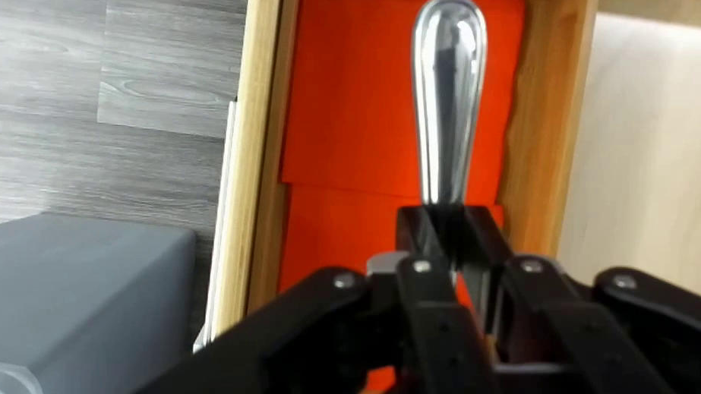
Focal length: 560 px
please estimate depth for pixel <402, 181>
0.325 metres.
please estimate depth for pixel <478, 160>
0.326 metres.
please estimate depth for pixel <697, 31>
0.345 metres.
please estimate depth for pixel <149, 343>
0.699 metres.
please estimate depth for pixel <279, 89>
0.271 metres.
